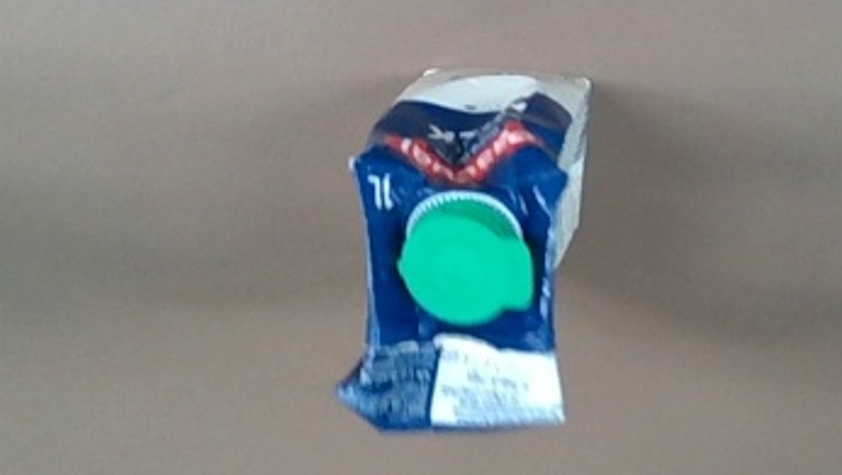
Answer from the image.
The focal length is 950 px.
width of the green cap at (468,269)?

3.3 cm

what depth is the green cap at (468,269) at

24.2 cm

